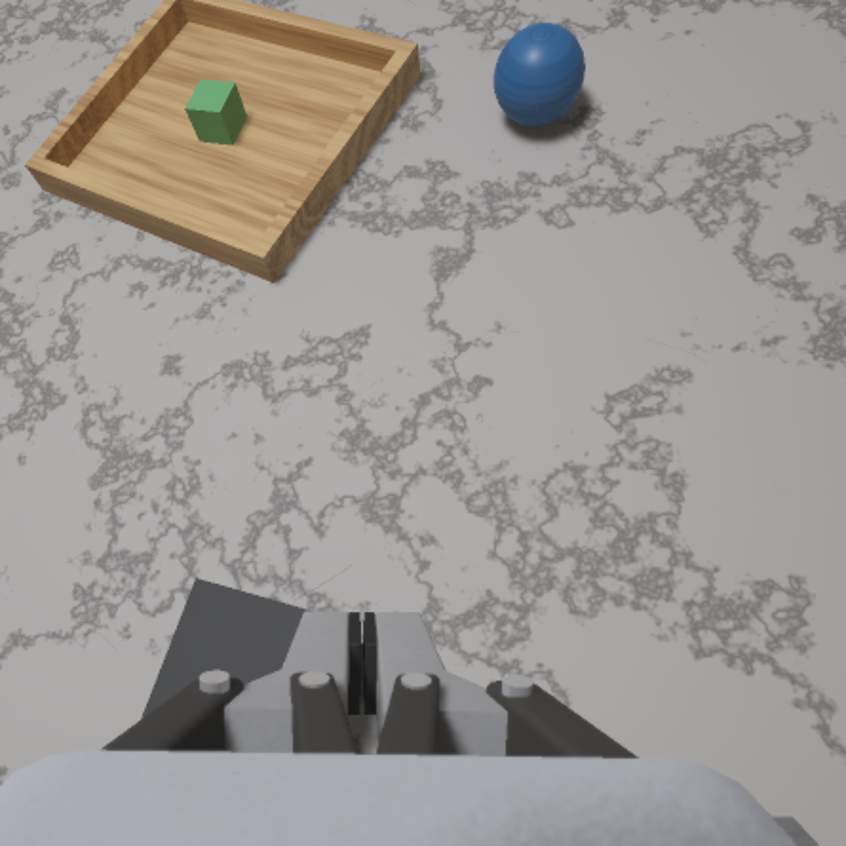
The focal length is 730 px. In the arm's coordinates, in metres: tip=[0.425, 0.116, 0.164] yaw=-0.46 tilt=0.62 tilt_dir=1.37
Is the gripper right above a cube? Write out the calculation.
Cube: at (215, 111)
Where the gripper would land if lowered vertically: (410, 703)
Error right in the picture ≈ -0.080 m
Error up in the picture ≈ 0.255 m
Picture right, in the arm's axes = (cos(yaw), sin(yaw)) = (cos(-0.46), sin(-0.46)) = (0.896, -0.444)
Picture up, in the arm's axes = (-sin(yaw), cos(yaw)) = (0.444, 0.896)
Move = error right × picture right + error up × picture up = -0.080 × (0.896, -0.444) + 0.255 × (0.444, 0.896) = (0.042, 0.264) m
Goal = tip + move = (0.425, 0.116) + (0.042, 0.264) = (0.467, 0.380) m
Distance to move = √(0.042² + 0.264²) = 0.267 m
Lined up (within 0.02 m)? 0.267 ≥ 0.02, so no
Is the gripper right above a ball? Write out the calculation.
Ball: at (538, 75)
Where the gripper would land if lowered vertically: (410, 703)
Error right in the picture ≈ 0.058 m
Error up in the picture ≈ 0.235 m
Picture right, in the arm's axes = (cos(yaw), sin(yaw)) = (cos(-0.46), sin(-0.46)) = (0.896, -0.444)
Picture up, in the arm's axes = (-sin(yaw), cos(yaw)) = (0.444, 0.896)
Move = error right × picture right + error up × picture up = 0.058 × (0.896, -0.444) + 0.235 × (0.444, 0.896) = (0.156, 0.185) m
Goal = tip + move = (0.425, 0.116) + (0.156, 0.185) = (0.581, 0.301) m
Distance to move = √(0.156² + 0.185²) = 0.242 m
Lined up (within 0.02 m)? 0.242 ≥ 0.02, so no
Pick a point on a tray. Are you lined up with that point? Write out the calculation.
Tray: at (270, 147)
Where the gripper would land if lowered vertically: (410, 703)
Error right in the picture ≈ -0.060 m
Error up in the picture ≈ 0.249 m
Picture right, in the arm's axes = (cos(yaw), sin(yaw)) = (cos(-0.46), sin(-0.46)) = (0.896, -0.444)
Picture up, in the arm's axes = (-sin(yaw), cos(yaw)) = (0.444, 0.896)
Move = error right × picture right + error up × picture up = -0.060 × (0.896, -0.444) + 0.249 × (0.444, 0.896) = (0.057, 0.250) m
Goal = tip + move = (0.425, 0.116) + (0.057, 0.250) = (0.482, 0.366) m
Distance to move = √(0.057² + 0.250²) = 0.256 m
Lined up (within 0.02 m)? 0.256 ≥ 0.02, so no
